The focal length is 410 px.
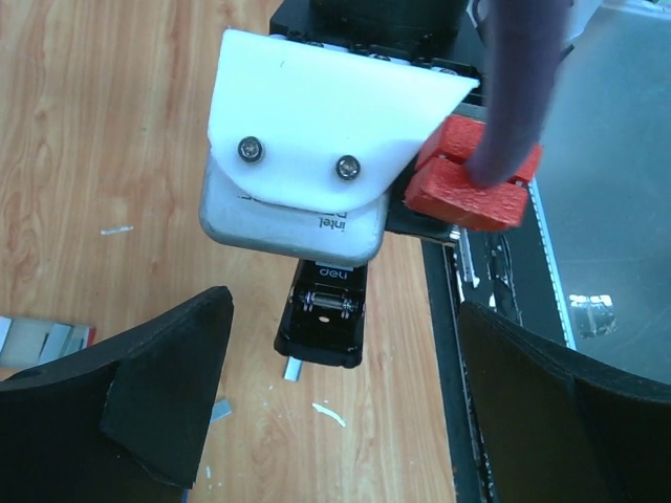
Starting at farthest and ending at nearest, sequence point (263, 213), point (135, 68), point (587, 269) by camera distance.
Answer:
point (587, 269)
point (135, 68)
point (263, 213)

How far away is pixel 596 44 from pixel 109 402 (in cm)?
78.8

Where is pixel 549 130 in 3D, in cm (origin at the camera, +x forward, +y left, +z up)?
(54.0, -27.6, 16.6)

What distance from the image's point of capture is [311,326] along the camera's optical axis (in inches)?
5.59

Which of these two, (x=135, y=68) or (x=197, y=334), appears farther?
(x=135, y=68)

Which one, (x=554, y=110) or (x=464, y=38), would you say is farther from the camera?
(x=554, y=110)

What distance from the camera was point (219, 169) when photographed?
0.283 ft

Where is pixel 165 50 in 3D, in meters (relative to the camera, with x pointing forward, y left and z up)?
(0.435, 0.190, 0.220)

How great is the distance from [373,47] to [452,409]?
0.359 metres

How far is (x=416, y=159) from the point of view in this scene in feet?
0.274

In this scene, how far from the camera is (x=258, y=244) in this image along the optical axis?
0.287ft

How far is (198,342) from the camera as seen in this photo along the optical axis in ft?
0.392

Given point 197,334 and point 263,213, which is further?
point 197,334

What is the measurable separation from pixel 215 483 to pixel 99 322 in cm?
16.2

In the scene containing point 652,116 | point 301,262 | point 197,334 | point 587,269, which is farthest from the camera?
point 652,116

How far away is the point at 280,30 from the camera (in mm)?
127

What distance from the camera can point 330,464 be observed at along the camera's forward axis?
346 mm

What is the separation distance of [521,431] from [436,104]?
0.078 meters

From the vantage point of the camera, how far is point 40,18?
0.411 meters

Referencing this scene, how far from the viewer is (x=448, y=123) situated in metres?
0.069

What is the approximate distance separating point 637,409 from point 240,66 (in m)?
0.089

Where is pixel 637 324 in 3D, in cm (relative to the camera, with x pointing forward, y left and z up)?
(47.1, -34.4, -8.0)

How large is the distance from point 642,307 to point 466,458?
28.9 centimetres
